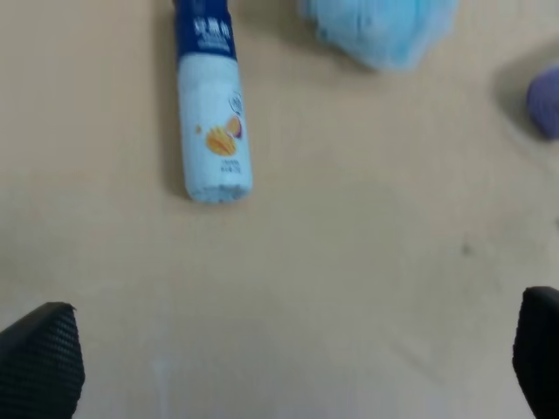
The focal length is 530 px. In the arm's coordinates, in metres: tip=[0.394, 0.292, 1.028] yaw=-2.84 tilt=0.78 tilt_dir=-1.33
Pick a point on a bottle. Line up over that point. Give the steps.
Bottle: at (215, 127)
Spot straight below the gripper: (267, 390)
Error right in the image ~ -0.035 m
Error up in the image ~ 0.175 m
Image right, in the arm's axes = (cos(yaw), sin(yaw)) = (cos(-2.84), sin(-2.84)) = (-0.955, -0.297)
Image up, in the arm's axes = (-sin(yaw), cos(yaw)) = (0.297, -0.955)
Move = error right * image right + error up * image up = -0.035 * (-0.955, -0.297) + 0.175 * (0.297, -0.955) = (0.085, -0.157) m
Target = tip + move = (0.394, 0.292) + (0.085, -0.157) = (0.479, 0.135) m
Length of the move = sqrt(0.085**2 + (-0.157)**2) = 0.179 m
Lined up before moving (within 0.02 m)? 0.179 >= 0.02, so no
